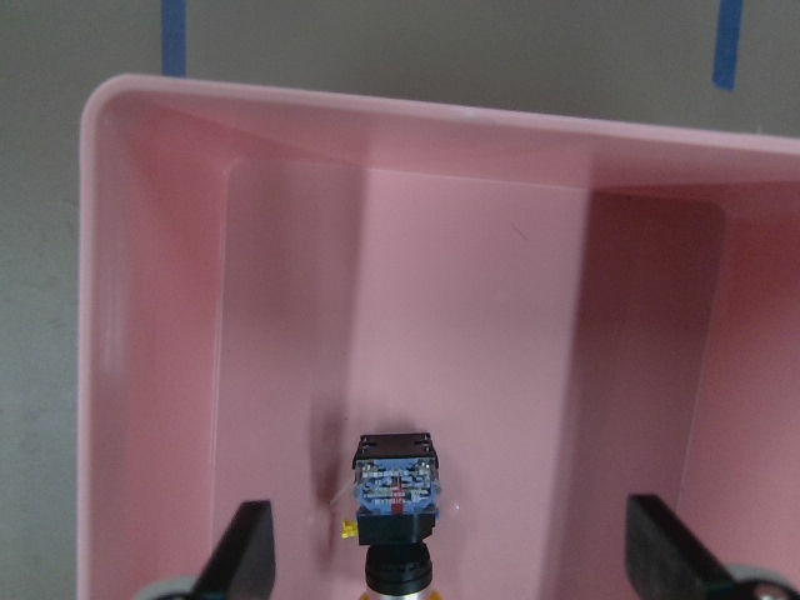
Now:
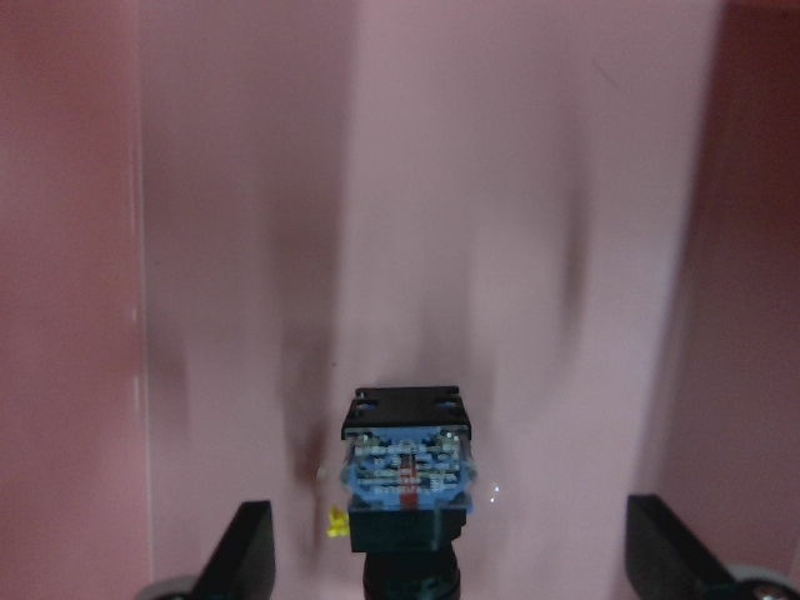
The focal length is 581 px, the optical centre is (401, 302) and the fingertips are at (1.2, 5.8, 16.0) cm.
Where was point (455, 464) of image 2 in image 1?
[427, 483]
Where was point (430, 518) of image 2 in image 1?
[411, 520]
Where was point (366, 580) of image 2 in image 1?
[368, 567]
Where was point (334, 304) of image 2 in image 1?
[347, 380]
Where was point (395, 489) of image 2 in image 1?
[388, 500]
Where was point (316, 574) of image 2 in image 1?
[330, 573]
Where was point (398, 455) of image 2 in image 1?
[390, 477]
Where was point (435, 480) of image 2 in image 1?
[414, 494]
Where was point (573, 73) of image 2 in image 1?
[500, 233]
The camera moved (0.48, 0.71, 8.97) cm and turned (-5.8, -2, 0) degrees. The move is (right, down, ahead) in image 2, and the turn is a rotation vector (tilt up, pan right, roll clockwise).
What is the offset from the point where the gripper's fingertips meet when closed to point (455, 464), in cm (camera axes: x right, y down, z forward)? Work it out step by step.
Match in image 1: (427, 483)
Lens distortion: small
Corrected for the turn = (427, 483) rotated by (5.8, 2, 0) degrees = (446, 421)
Shift in y = 421 - 464 = -43 px
Pixels from centre = 421 - 302 = 119 px
Depth = (focal length * move down - pixels from centre * move ahead) / shift = (581 * 0.71 - 119 * 8.97) / (-43) = (412.51 - 1067.43) / (-43) = -654.92 / (-43) = 15.2 cm
Right of the camera = (x - centre x) * depth / focal length = (455 - 401) * 15.2 / 581 = 1.4 cm
Down from the camera = (y - centre y) * depth / focal length = (464 - 302) * 15.2 / 581 = 4.2 cm
Offset = (right, down, depth) - fingertips = (1.4, 4.2, 15.2) - (1.2, 5.8, 16.0) = (0.2, -1.6, -0.8) cm
Would the fingertips close on that exact spot? maybe
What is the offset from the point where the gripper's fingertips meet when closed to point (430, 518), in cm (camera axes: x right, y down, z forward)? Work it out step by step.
Match in image 1: (411, 520)
Lens distortion: small
Corrected for the turn = (411, 520) rotated by (5.8, 2, 0) degrees = (431, 455)
Shift in y = 455 - 518 = -63 px
Pixels from centre = 455 - 302 = 153 px
Depth = (focal length * move down - pixels from centre * move ahead) / shift = (581 * 0.71 - 153 * 8.97) / (-63) = (412.51 - 1372.41) / (-63) = -959.9 / (-63) = 15.2 cm
Right of the camera = (x - centre x) * depth / focal length = (430 - 401) * 15.2 / 581 = 0.8 cm
Down from the camera = (y - centre y) * depth / focal length = (518 - 302) * 15.2 / 581 = 5.7 cm
Offset = (right, down, depth) - fingertips = (0.8, 5.7, 15.2) - (1.2, 5.8, 16.0) = (-0.4, -0.1, -0.8) cm
Would the fingertips close on that exact spot? yes
